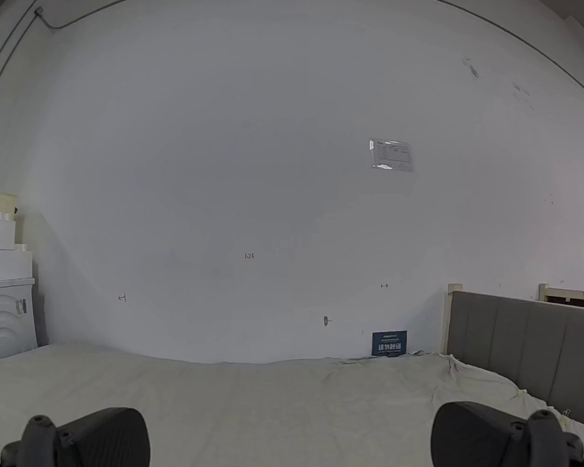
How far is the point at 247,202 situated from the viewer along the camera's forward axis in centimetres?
117.8

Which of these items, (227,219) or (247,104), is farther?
(247,104)

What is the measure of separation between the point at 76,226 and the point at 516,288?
2525 mm

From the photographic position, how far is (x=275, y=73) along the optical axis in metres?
1.279

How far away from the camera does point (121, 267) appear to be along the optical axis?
3.670 ft

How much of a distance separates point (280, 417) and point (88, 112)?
1.880 metres

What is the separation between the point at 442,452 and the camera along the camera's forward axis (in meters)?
0.061

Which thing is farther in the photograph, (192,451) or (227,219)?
(227,219)

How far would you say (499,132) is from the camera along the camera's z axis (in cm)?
130.0

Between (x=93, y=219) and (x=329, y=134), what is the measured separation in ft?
4.187

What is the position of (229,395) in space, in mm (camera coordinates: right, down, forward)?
(-199, 497, 699)

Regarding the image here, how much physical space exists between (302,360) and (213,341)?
0.407 meters

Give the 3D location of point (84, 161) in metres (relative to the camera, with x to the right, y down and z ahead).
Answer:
(-1.165, -0.464, 1.191)

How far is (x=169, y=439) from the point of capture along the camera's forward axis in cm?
43.3

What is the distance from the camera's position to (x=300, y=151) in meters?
1.220

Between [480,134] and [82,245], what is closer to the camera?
[82,245]

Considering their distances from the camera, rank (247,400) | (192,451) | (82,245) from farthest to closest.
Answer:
(82,245)
(247,400)
(192,451)

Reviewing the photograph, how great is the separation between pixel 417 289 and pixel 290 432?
0.907 meters

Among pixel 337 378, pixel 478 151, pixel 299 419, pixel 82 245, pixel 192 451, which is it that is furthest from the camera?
pixel 478 151

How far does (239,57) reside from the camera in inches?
50.84

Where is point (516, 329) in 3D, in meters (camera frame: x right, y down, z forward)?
(0.730, 0.274, 0.610)

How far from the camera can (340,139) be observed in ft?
4.058

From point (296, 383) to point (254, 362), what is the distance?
338 millimetres
